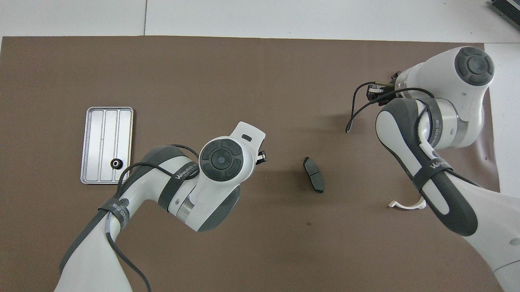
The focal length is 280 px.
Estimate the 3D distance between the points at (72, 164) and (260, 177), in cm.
58.2
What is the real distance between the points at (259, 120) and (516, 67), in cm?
87.5
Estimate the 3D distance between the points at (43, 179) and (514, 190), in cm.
145.5
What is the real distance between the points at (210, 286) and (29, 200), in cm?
61.4
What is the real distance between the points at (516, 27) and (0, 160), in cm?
173.0
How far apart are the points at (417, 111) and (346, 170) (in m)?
0.411
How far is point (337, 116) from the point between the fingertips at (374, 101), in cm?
12.3
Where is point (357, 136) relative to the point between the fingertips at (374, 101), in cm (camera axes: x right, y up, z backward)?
-2.6, -9.7, -7.3
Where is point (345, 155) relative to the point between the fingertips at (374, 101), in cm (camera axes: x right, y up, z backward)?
-6.3, -15.8, -6.9
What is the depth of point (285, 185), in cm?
86.4
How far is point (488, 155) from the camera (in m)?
0.885
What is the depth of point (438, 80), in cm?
49.4
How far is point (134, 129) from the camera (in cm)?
87.6
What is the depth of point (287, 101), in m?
0.898
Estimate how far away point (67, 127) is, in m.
0.883
